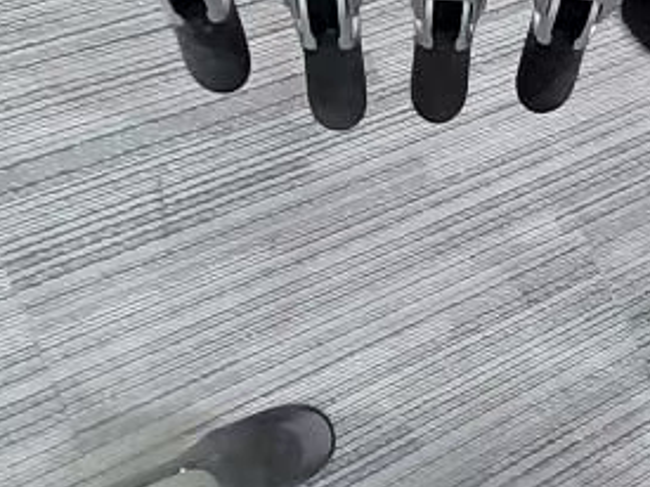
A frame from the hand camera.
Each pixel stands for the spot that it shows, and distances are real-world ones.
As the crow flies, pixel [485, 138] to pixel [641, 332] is 8.3 inches.
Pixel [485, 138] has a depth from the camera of 24.0 inches.
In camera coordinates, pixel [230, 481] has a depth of 21.4 inches.
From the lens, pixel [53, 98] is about 22.9 inches away.
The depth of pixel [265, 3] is 23.8 inches.
